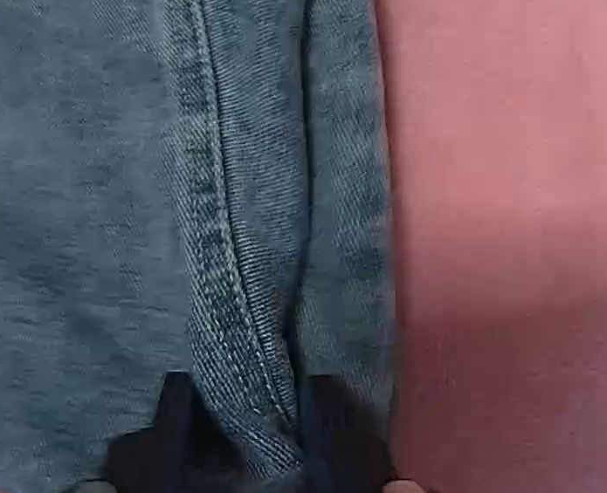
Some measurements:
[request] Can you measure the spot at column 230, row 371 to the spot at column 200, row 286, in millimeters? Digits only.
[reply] 20
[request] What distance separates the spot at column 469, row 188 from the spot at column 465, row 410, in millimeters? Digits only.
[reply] 56
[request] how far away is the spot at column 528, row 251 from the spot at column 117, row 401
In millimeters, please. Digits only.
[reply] 111
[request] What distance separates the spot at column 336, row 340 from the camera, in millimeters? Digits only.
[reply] 123
